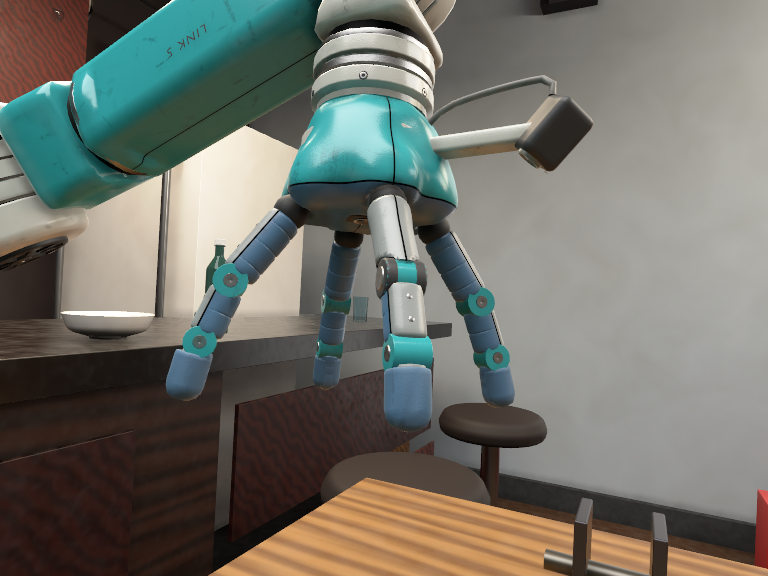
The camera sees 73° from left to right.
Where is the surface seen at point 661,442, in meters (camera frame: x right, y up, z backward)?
(1.457, -0.811, -2.722)

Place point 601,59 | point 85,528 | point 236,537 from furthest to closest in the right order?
point 601,59
point 236,537
point 85,528

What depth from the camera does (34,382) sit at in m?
0.845

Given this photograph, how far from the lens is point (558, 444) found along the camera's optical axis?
9.673 ft

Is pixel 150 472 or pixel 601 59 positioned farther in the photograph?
pixel 601 59

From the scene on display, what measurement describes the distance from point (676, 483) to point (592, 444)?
0.431m

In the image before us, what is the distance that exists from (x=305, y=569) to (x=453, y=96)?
10.337 ft

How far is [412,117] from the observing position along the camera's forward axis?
227mm

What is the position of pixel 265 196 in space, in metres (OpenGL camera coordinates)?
(-0.542, 0.419, -2.372)

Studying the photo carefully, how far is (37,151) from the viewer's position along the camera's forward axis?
0.997 ft

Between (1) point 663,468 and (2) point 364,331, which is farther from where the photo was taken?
(1) point 663,468

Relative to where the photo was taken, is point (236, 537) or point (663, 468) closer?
point (236, 537)

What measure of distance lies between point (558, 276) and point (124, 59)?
292.5cm

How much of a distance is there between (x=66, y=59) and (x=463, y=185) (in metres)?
2.173

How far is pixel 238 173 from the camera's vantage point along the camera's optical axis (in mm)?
2209

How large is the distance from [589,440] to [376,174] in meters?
3.039

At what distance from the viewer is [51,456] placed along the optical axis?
2.959 ft

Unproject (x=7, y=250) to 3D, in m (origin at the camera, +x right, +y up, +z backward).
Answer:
(-0.224, 0.022, -0.309)

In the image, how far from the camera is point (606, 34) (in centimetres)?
291.0

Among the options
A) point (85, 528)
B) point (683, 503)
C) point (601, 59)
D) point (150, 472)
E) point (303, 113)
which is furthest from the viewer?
point (303, 113)

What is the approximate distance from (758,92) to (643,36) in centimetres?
64.8

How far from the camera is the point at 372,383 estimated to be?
1987 millimetres

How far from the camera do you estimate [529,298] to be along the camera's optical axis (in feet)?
10.000
